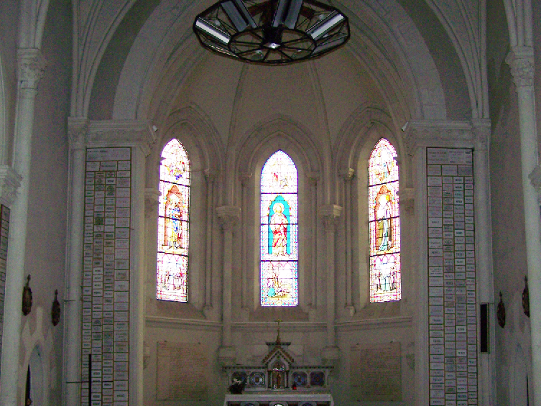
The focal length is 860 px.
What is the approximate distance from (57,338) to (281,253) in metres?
10.1

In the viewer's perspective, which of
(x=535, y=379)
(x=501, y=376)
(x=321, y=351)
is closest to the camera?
(x=535, y=379)

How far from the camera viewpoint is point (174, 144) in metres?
27.0

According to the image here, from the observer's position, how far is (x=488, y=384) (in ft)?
62.3

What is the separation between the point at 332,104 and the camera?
1066 inches

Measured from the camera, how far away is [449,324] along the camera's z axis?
63.9ft

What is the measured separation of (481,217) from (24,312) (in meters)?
10.3

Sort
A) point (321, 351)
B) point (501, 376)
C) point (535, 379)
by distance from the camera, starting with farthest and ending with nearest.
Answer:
point (321, 351)
point (501, 376)
point (535, 379)

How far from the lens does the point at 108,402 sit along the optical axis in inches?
764

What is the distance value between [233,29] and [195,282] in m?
13.1

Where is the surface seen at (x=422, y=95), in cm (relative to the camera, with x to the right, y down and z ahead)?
(366, -257, 2064)

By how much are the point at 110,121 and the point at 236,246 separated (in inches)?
313

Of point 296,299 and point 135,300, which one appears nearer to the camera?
point 135,300

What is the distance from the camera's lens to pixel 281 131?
27973mm

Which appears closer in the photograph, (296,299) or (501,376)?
(501,376)

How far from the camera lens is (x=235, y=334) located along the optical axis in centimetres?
2654

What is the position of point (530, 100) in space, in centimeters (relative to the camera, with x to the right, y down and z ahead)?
(475, -187, 1567)

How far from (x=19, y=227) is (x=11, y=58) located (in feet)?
10.2

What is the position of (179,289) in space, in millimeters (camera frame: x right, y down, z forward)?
(-2784, 2675, 26375)

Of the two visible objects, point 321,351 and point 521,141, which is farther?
point 321,351

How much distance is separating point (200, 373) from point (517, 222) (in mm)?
11430

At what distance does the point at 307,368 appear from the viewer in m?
24.7

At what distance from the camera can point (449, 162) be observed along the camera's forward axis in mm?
20376
